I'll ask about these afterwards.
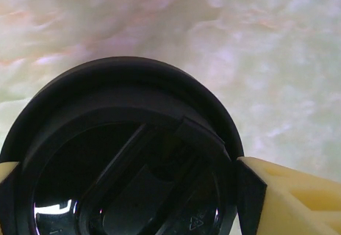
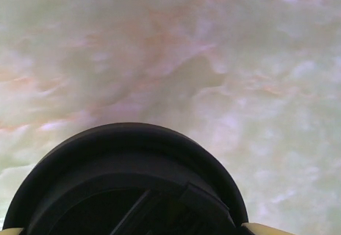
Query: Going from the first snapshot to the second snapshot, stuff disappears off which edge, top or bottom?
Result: bottom
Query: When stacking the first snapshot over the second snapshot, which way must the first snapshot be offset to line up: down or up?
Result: down
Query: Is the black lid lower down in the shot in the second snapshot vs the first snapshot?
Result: yes
